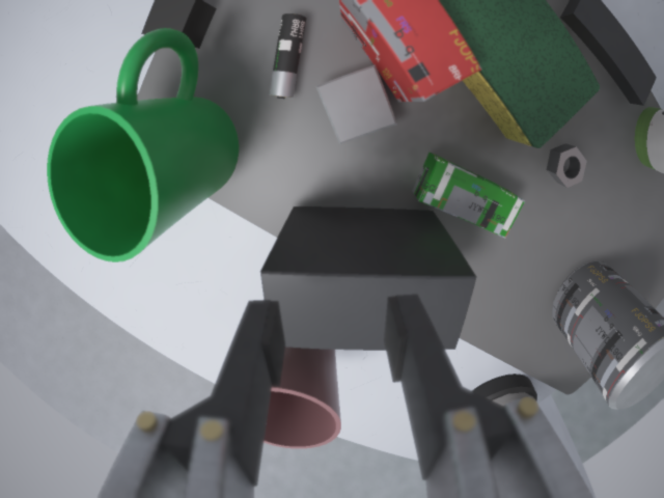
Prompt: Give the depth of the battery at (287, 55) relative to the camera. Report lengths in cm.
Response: ~15.0 cm

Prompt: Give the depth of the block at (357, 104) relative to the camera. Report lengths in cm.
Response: ~15.5 cm

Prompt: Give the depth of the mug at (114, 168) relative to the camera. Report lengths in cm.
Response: ~15.2 cm

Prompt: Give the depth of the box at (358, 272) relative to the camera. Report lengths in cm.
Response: ~12.9 cm

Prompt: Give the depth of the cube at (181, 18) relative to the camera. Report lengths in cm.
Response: ~12.7 cm

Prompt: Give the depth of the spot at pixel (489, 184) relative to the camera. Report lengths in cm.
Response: ~16.6 cm

